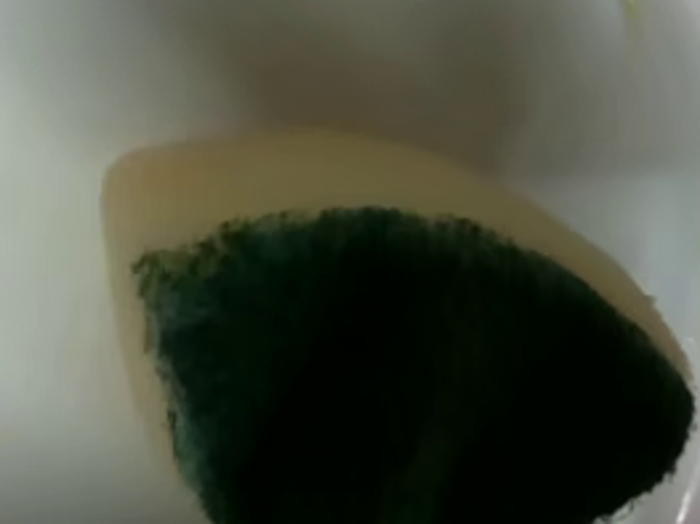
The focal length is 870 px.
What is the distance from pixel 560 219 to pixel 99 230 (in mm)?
64

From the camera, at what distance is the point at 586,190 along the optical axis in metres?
0.124

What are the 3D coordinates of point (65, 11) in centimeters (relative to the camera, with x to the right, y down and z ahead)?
(-2.8, -2.5, 8.5)

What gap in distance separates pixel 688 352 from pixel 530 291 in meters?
0.088

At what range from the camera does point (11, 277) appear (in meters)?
0.090

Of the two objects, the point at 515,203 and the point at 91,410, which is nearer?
the point at 91,410

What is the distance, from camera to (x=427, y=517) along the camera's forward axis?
0.069 metres

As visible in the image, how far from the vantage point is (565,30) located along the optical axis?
0.114 metres

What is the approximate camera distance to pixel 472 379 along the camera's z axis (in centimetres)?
6.8

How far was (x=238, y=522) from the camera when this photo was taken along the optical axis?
6.9cm

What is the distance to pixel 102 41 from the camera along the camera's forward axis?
8.8cm

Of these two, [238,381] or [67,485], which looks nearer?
[238,381]

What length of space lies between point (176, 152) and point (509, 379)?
46mm

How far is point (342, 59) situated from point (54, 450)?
2.18 inches

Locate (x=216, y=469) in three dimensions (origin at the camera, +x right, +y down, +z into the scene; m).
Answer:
(-0.010, 0.016, 0.068)

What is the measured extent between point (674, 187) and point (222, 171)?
0.239 ft

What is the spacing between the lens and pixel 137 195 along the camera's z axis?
0.307 feet

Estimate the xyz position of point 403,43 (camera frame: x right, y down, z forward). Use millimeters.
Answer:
(6, -27, 105)

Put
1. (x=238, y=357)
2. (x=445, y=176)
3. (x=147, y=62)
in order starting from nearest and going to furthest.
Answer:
1. (x=238, y=357)
2. (x=147, y=62)
3. (x=445, y=176)

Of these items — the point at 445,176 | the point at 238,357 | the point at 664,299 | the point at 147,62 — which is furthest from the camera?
the point at 664,299

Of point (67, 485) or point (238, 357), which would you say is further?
point (67, 485)

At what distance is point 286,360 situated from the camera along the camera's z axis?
0.065 meters
